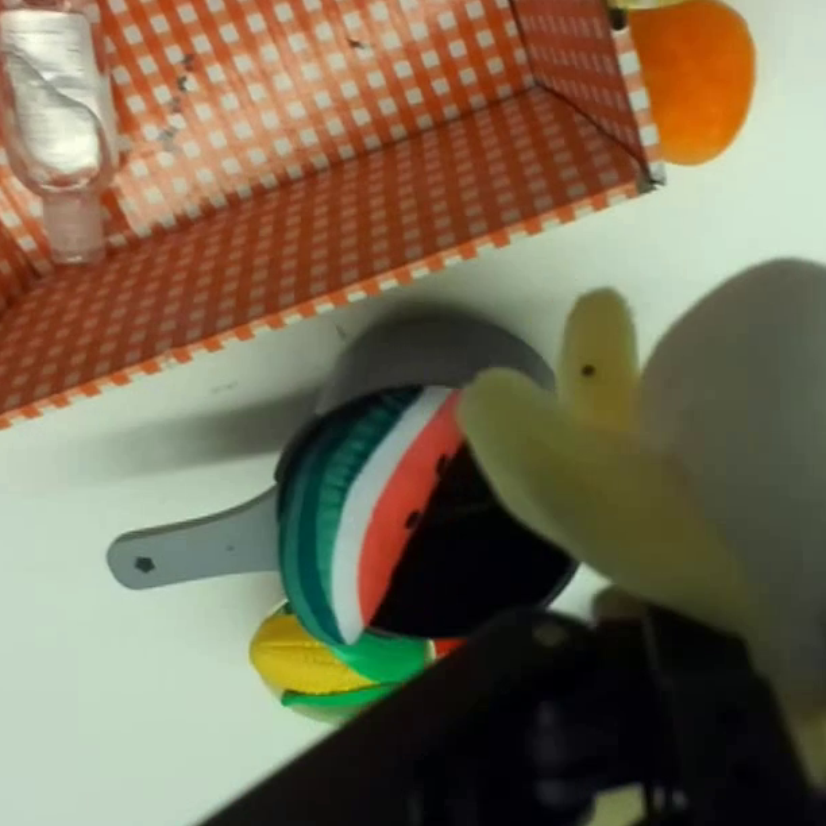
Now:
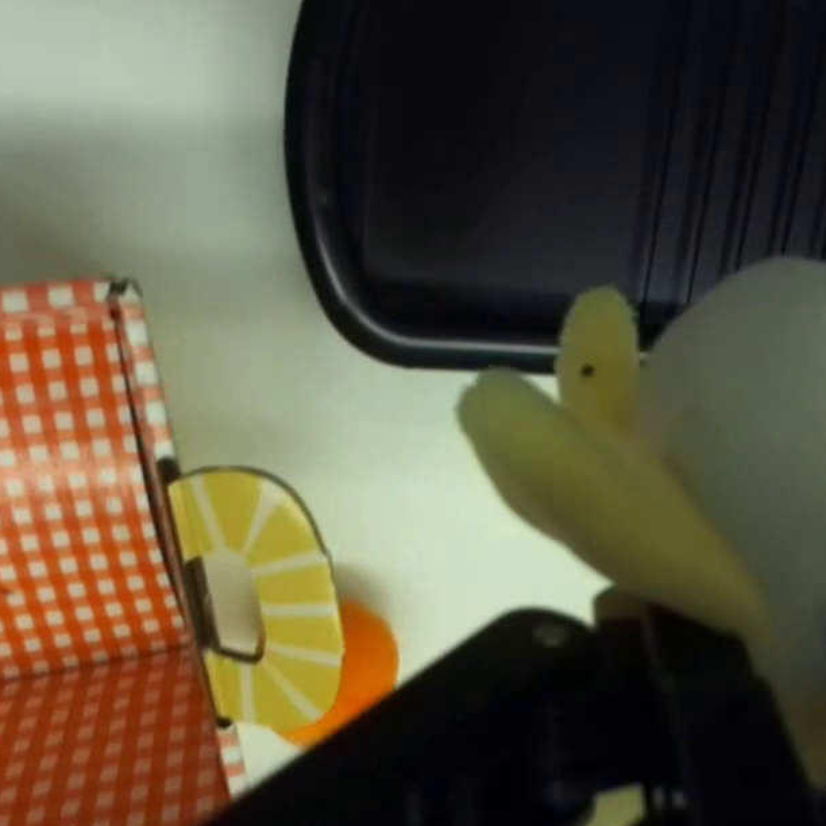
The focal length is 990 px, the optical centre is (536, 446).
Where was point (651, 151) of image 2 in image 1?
out of view
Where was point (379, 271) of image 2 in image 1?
out of view
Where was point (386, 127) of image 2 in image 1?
out of view
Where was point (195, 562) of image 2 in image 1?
out of view
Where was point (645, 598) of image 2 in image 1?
on the gripper
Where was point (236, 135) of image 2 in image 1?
out of view
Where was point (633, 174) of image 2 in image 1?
out of view
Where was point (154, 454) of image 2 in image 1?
out of view
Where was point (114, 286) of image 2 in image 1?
out of view
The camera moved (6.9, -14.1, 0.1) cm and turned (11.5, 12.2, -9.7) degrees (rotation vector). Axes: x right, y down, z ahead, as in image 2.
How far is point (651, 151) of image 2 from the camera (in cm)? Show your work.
In image 1: out of view, so can't triangulate
Depth by eye: about 35.4 cm
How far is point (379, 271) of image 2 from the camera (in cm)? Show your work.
In image 1: out of view, so can't triangulate
Depth by eye: about 34.8 cm
